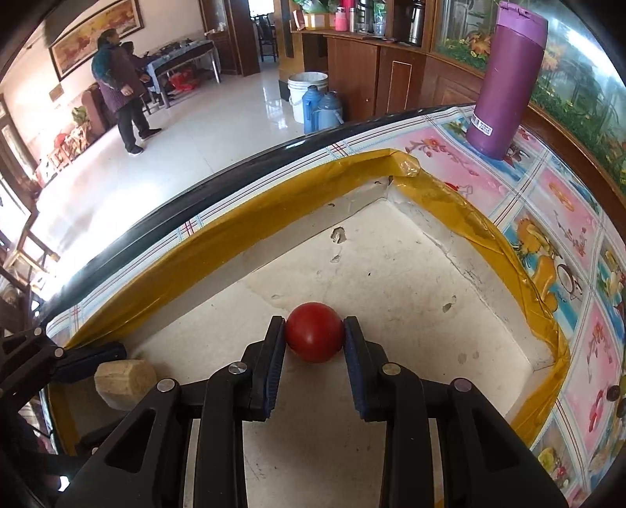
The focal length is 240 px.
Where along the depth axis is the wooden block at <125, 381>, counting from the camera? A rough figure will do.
9 cm

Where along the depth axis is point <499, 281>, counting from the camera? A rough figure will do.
12 cm

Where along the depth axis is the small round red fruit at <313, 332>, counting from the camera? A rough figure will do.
11 cm

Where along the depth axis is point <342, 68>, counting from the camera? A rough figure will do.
109 cm

